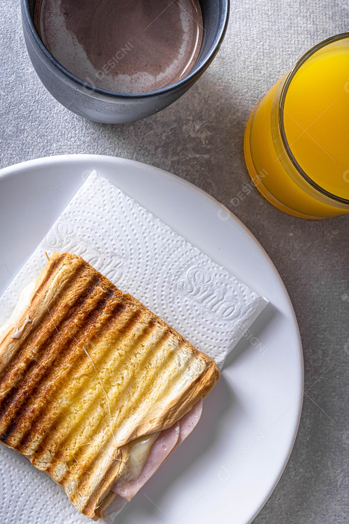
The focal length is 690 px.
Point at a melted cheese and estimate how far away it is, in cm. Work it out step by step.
Location: (138, 455)
Edges: (126, 479), (157, 431)
Apparent span = sqrt((157 - 126)^2 + (479 - 431)^2) = 57 px
Actual span: about 3.3 cm
Distance = focal length * actual span / apparent span = 690 * 3.3 / 57 = 39.9 cm
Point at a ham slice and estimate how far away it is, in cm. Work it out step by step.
Location: (159, 452)
Edges: (120, 496), (201, 399)
Apparent span = sqrt((201 - 120)^2 + (496 - 399)^2) = 126 px
Actual span: about 7.3 cm
Distance = focal length * actual span / apparent span = 690 * 7.3 / 126 = 40.0 cm
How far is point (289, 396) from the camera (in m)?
0.42
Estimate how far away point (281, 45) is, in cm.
45.0
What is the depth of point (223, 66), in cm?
44.4
